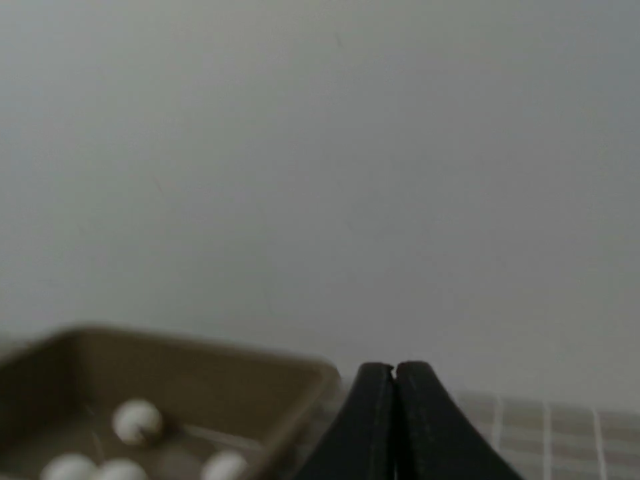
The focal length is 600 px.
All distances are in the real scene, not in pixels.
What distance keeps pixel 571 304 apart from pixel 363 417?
0.532m

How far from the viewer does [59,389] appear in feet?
2.043

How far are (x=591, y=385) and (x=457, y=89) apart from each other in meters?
0.323

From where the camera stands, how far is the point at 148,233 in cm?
68.9

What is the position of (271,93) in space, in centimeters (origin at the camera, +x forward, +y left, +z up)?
(59.4, 4.6, 14.1)

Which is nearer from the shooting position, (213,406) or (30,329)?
(213,406)

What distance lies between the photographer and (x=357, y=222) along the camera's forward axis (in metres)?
0.607

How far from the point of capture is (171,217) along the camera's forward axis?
67.4 centimetres

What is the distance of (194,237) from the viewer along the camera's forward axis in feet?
2.208

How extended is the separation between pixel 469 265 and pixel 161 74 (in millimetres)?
361

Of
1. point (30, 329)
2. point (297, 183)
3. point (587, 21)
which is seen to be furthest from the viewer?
point (30, 329)

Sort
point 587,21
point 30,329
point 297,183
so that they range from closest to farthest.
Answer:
point 587,21 → point 297,183 → point 30,329

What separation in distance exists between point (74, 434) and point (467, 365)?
402 mm

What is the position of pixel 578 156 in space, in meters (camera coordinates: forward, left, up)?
(0.522, -0.229, 0.075)

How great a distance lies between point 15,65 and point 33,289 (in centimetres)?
26.0

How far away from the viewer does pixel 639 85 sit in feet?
1.617

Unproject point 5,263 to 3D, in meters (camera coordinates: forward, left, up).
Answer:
(0.765, 0.375, -0.029)

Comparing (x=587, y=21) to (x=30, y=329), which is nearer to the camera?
(x=587, y=21)

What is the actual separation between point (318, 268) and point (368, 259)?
0.184ft

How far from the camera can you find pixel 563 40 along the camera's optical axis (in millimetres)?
500

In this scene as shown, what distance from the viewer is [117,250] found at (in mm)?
710

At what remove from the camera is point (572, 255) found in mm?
551

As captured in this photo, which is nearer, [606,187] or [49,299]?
[606,187]
